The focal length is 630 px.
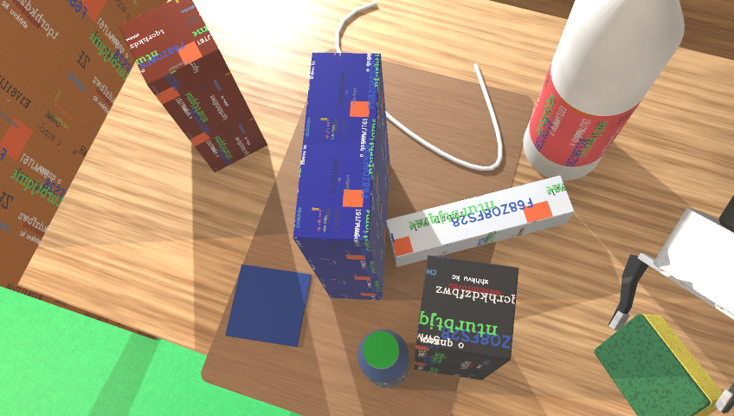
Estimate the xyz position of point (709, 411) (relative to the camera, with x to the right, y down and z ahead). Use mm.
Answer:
(278, 165, 515)

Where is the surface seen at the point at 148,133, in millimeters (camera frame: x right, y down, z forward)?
(-265, -91, 767)

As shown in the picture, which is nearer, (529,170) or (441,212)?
(441,212)

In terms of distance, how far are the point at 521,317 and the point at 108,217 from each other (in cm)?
47.8

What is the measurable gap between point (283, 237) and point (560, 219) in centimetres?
30.2

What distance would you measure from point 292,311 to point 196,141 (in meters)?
0.207

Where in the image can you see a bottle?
(383, 358)

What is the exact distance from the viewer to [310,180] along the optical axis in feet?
1.585

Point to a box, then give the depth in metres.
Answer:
[344, 175], 0.483 metres

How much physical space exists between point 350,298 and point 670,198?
36.7 centimetres

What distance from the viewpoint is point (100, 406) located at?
1.387 m

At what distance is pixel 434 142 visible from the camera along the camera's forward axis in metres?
0.736

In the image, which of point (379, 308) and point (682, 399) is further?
point (379, 308)

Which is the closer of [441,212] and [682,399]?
[682,399]

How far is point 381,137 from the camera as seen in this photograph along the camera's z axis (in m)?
0.561

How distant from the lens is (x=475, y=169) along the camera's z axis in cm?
71.9

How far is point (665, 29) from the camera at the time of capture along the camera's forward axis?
472mm

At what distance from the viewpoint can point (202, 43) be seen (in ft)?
1.849

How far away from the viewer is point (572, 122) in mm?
589
